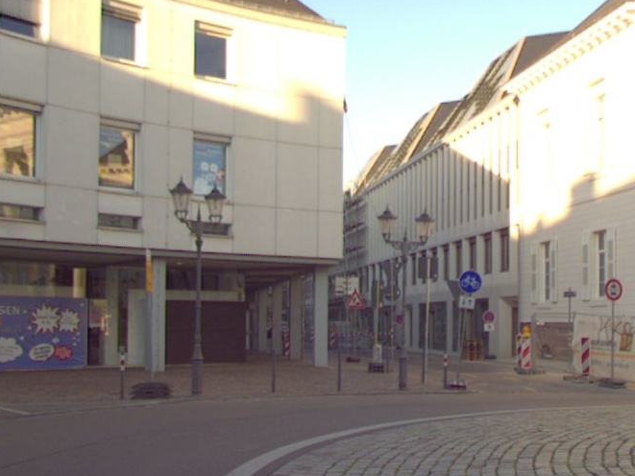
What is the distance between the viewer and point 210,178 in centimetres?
3120

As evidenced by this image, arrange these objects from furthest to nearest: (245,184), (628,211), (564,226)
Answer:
(564,226) > (628,211) > (245,184)

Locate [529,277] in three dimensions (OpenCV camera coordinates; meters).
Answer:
(9.94, 1.82, 44.17)

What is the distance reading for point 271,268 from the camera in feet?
108

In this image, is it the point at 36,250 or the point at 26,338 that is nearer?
the point at 36,250

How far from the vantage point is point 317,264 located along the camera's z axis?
3268 centimetres

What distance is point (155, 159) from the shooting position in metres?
29.6

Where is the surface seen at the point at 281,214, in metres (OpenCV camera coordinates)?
(-1.13, -0.73, 32.11)

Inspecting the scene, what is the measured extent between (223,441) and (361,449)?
1968 millimetres

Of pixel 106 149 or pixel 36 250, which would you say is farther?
pixel 106 149

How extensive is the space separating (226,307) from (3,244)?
389 inches

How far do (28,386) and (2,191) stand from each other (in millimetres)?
5093

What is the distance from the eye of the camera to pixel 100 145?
95.1 feet

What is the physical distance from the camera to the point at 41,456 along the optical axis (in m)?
10.7

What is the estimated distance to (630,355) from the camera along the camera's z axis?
82.7 feet

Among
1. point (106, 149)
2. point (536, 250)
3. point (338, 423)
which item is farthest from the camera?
point (536, 250)

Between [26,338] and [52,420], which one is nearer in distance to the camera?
[52,420]

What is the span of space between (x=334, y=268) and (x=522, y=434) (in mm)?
21315

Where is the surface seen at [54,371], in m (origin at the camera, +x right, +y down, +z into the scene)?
(-8.20, 4.10, 30.36)

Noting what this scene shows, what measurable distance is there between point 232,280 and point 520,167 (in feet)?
62.1

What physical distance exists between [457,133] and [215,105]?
93.5ft

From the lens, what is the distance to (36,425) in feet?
47.4

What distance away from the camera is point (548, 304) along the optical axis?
4278 cm
